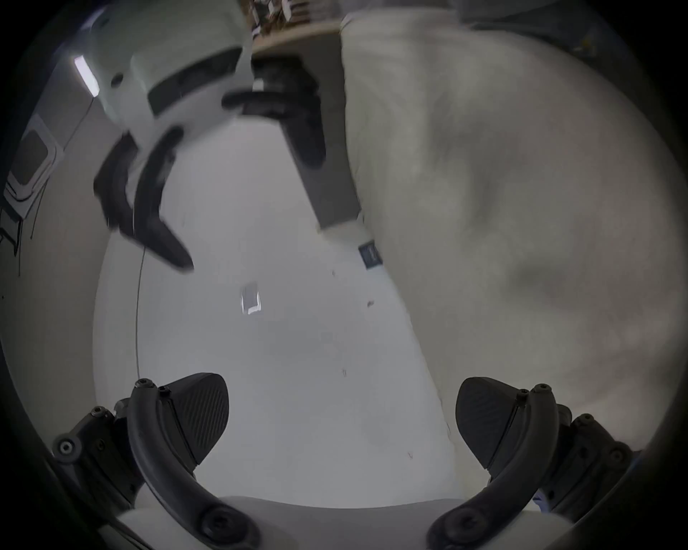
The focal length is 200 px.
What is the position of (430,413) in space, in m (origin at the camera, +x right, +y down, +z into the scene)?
(0.496, 0.791, 0.930)

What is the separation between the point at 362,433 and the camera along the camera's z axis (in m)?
0.951

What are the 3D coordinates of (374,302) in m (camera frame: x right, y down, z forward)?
(0.183, 0.162, 1.232)

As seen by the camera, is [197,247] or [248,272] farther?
[197,247]

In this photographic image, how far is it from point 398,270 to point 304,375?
82.2 centimetres

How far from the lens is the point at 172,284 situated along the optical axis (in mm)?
1582

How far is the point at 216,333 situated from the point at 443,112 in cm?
171.3

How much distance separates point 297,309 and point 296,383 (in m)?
0.477

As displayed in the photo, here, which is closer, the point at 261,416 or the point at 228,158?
the point at 261,416

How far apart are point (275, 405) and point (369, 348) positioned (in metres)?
0.703

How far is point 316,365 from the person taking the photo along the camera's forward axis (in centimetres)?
114.4

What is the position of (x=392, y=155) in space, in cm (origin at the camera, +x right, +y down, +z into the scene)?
(14.0, -35.2, 52.0)

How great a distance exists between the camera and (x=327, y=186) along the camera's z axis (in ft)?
3.316

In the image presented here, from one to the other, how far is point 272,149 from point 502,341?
2642 millimetres

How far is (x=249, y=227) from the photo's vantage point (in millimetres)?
1620

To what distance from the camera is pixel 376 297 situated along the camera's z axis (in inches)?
48.76

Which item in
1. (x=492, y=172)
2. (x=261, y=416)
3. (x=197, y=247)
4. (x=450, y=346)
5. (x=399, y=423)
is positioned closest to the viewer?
(x=492, y=172)

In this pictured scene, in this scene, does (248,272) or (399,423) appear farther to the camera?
(248,272)

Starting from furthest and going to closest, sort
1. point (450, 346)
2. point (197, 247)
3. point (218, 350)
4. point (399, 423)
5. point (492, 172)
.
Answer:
point (197, 247) > point (218, 350) > point (399, 423) > point (450, 346) > point (492, 172)

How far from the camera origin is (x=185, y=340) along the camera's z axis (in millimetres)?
1330

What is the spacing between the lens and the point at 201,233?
1.732m

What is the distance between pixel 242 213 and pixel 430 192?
1760mm

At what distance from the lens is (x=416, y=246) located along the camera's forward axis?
0.666 meters
